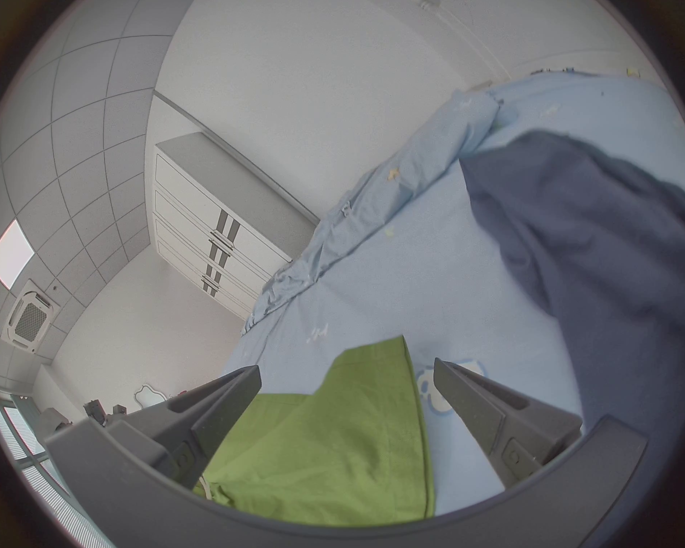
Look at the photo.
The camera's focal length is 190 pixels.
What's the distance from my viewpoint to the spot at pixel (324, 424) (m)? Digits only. 0.111
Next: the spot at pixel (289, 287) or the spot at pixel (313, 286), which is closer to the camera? spot at pixel (313, 286)
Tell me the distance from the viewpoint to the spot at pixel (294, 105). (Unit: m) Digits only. 1.043
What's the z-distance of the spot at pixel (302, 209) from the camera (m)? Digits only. 1.588
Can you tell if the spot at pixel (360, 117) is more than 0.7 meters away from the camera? Yes.
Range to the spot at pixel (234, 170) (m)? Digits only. 1.324
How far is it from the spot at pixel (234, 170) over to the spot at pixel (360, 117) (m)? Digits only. 1.080
